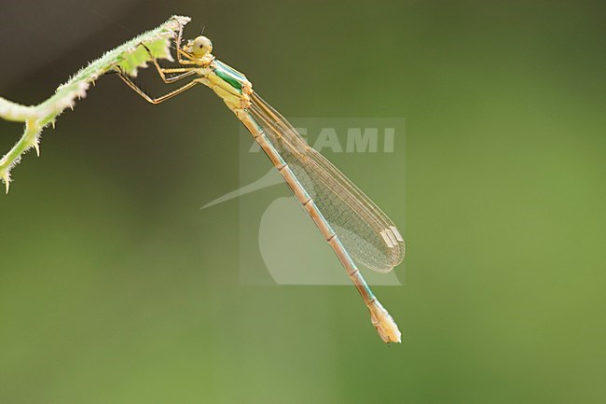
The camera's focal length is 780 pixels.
**Looking at the damselfly, how wide is it? Roughly is fine.**
4 millimeters

**Okay, and how long is the damselfly? Roughly is fine.**
39 millimeters

**How far into the scene is the damselfly, counting from the camera? Roughly is fine.**
81 millimeters

